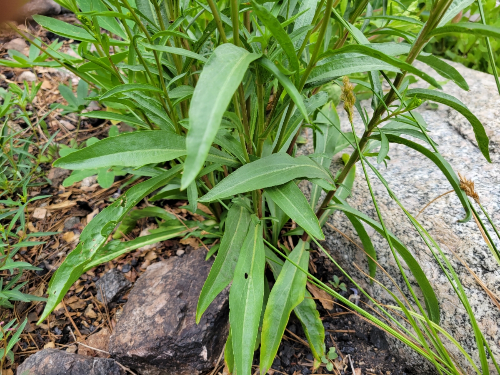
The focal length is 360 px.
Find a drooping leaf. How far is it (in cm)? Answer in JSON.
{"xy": [136, 151], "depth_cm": 21.8}
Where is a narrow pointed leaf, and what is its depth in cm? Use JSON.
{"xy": [98, 238], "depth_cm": 24.1}
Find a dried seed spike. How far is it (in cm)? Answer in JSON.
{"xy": [348, 97], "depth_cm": 23.2}
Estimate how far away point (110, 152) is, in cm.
21.0
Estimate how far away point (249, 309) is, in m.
0.250
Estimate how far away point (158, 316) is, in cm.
31.4
